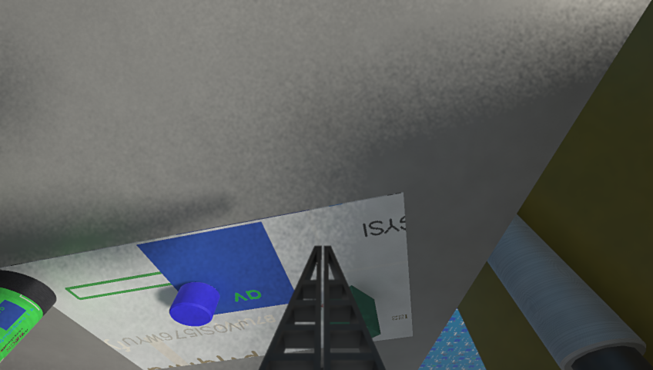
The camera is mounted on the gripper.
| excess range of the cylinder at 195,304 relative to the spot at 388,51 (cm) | 8 |
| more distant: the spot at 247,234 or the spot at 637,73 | spot at 637,73 |
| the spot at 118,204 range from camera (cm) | 19 |
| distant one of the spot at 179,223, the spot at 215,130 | spot at 179,223 |
